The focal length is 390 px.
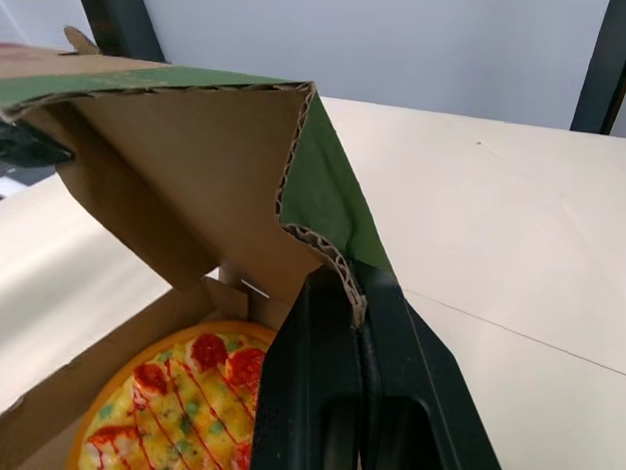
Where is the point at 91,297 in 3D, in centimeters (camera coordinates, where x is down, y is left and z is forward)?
(6.3, 22.6, 39.4)

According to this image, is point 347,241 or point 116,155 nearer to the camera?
point 347,241

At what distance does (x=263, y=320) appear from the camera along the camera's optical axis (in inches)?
12.21

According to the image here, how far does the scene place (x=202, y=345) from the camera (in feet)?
0.964

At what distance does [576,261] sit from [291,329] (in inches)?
15.33

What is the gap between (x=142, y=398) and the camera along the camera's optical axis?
0.271 metres

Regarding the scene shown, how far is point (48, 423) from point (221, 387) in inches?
5.02

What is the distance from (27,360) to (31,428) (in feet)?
0.316

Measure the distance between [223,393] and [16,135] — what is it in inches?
7.89

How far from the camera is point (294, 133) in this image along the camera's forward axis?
0.073 metres

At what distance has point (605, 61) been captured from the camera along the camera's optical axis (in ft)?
2.098

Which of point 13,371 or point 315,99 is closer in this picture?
point 315,99

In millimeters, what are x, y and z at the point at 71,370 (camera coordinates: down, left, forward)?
(98, 175, 278)

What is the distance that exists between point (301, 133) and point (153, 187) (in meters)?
0.210

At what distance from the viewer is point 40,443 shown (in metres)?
0.271

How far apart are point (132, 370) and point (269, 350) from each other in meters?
0.272

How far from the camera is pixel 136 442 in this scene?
250 mm

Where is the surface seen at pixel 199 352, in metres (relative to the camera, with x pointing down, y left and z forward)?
(0.088, 0.085, 0.291)

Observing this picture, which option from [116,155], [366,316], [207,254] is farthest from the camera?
[207,254]

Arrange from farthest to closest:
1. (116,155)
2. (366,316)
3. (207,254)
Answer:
(207,254)
(116,155)
(366,316)

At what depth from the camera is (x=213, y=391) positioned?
26.9 centimetres

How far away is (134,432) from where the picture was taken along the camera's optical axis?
25.5cm
